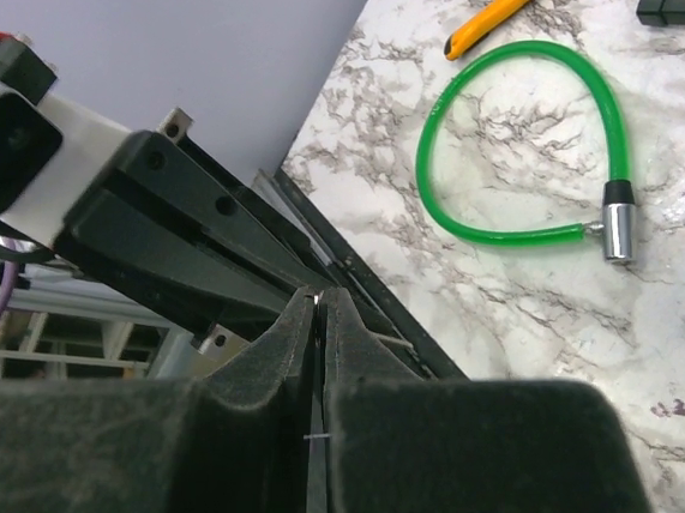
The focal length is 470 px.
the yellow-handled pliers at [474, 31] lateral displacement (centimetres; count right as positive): +13.6
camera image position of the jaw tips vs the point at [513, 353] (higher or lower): higher
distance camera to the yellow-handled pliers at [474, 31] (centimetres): 46.7
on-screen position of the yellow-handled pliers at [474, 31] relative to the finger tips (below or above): above
